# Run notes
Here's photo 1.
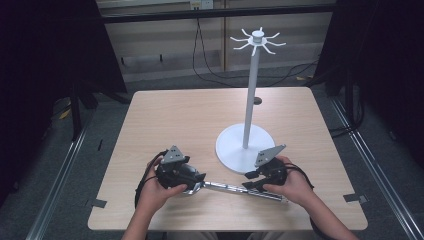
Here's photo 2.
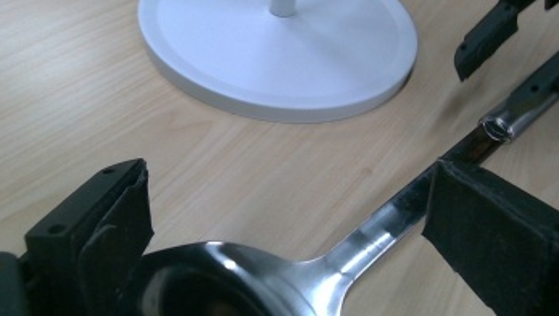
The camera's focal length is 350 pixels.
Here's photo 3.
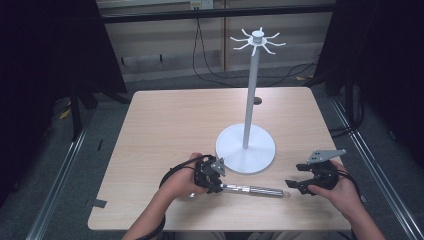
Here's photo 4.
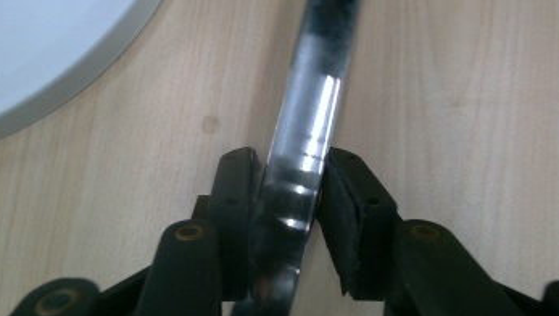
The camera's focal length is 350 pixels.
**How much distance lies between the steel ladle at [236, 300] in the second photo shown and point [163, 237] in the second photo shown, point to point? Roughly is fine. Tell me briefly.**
Close to 5 cm.

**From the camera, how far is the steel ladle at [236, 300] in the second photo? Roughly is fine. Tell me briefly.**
About 14 cm.

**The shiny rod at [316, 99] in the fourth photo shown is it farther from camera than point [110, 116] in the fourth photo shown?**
no

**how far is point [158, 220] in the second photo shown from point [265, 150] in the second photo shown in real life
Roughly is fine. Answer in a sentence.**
I'd say 7 cm.

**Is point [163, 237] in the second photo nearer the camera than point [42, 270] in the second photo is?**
no

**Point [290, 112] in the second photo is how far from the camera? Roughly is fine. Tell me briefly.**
Approximately 21 cm.

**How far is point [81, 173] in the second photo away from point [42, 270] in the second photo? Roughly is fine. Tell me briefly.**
~13 cm

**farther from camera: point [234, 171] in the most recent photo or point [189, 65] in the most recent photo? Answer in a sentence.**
That would be point [189, 65] in the most recent photo.

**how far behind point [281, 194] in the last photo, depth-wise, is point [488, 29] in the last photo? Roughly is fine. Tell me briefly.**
Approximately 4 cm.

